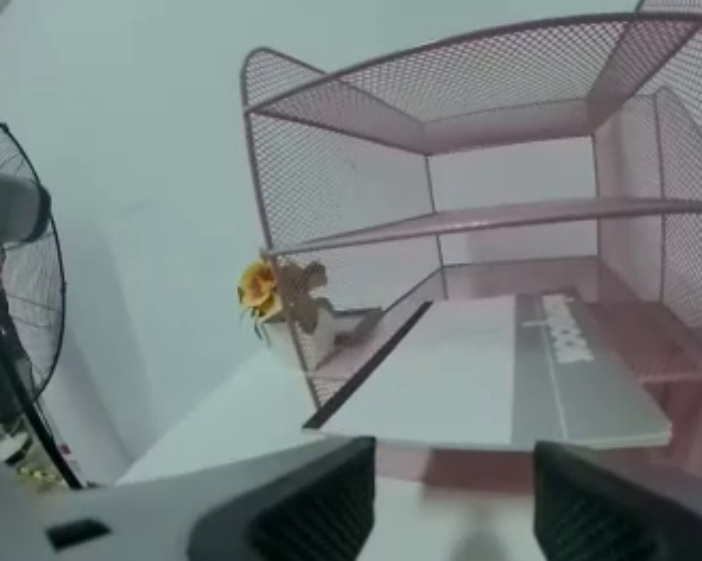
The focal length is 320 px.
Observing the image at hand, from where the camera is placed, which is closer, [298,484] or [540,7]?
[298,484]

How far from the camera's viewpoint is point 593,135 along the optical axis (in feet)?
1.003

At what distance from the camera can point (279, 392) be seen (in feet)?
1.270

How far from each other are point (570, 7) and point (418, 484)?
2.309 ft

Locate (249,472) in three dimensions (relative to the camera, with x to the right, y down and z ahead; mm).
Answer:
(-26, 44, 72)

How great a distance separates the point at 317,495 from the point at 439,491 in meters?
0.153

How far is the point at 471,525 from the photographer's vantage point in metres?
0.149

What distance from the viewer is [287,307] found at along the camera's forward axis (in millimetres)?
197

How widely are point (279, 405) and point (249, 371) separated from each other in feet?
0.420

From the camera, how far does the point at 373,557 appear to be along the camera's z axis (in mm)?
156

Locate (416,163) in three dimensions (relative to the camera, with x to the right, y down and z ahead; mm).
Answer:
(101, -196, 519)

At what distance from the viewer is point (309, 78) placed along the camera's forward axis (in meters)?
0.223

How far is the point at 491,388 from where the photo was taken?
0.120 metres

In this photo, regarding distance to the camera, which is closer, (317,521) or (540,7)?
(317,521)

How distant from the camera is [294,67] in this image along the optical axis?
208mm

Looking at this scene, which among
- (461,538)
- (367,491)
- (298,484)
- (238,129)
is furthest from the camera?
(238,129)

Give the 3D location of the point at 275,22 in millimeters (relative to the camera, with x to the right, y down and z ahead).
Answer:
(-175, -480, 551)

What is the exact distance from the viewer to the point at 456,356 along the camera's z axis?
0.147 m

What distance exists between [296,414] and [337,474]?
277 mm

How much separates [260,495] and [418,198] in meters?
0.523

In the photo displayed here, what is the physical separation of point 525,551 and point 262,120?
0.910 ft

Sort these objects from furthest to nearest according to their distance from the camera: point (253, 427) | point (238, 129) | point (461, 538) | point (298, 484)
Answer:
point (238, 129), point (253, 427), point (461, 538), point (298, 484)
